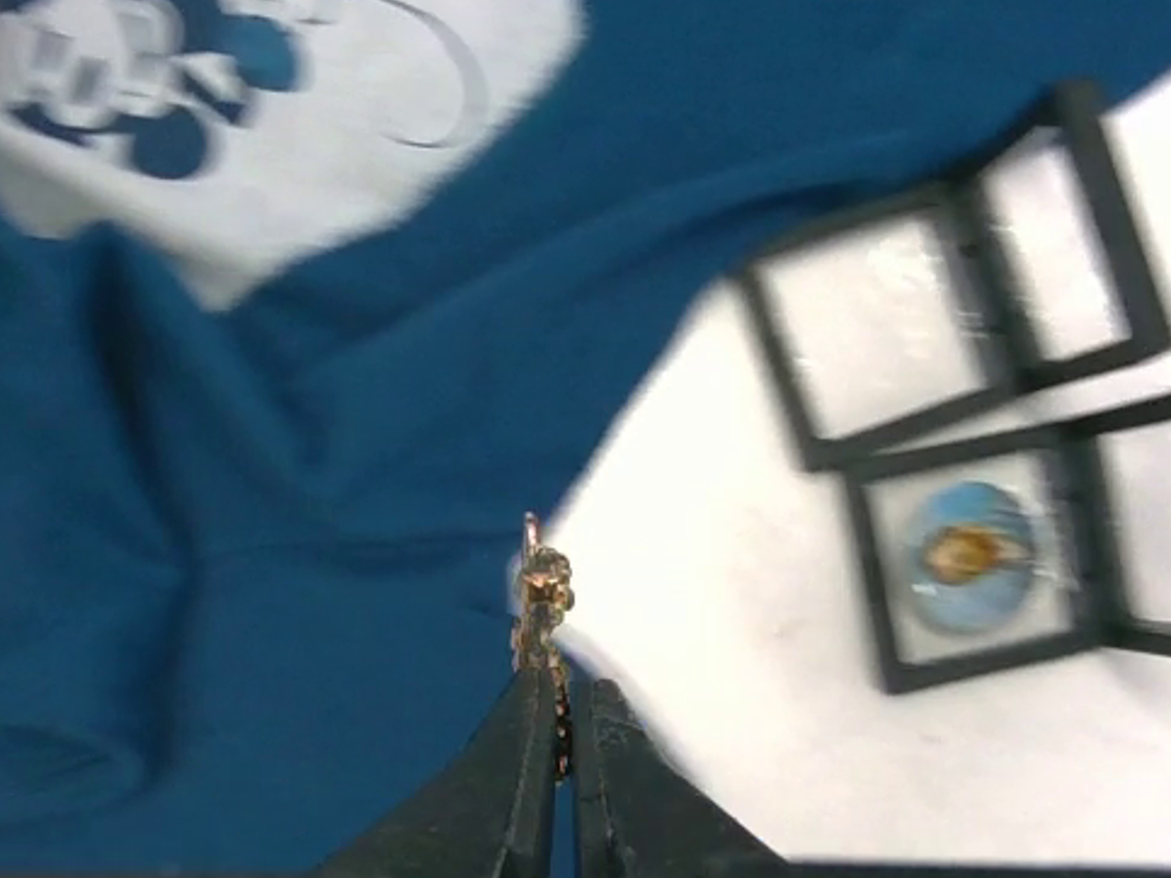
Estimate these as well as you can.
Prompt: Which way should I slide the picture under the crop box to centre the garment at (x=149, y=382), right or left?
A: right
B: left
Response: A

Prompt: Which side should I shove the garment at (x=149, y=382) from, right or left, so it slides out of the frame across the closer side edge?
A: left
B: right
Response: B

